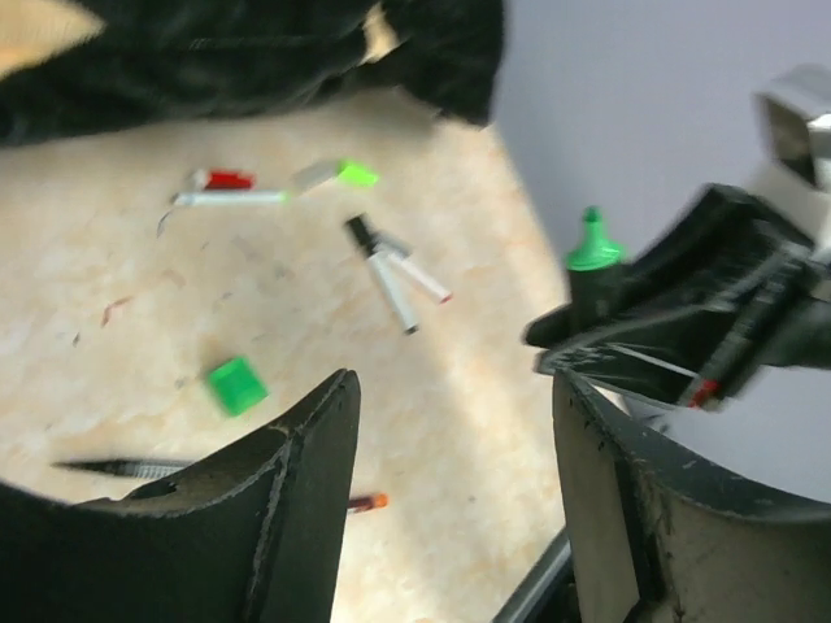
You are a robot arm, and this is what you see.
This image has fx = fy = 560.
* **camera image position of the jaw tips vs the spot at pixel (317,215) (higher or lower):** lower
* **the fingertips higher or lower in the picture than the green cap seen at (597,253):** lower
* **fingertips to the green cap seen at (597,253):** 0.121 m
